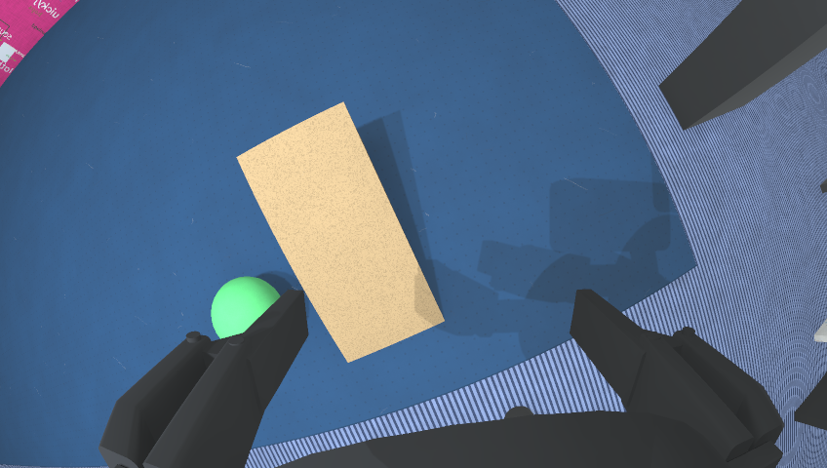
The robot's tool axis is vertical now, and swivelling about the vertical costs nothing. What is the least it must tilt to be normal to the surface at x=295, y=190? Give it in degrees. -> 23 deg
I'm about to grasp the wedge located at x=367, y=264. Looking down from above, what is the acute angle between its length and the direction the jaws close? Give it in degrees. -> 65 deg
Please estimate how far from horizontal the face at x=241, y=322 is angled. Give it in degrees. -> 20 deg
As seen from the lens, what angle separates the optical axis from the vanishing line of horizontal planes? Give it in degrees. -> 81 deg
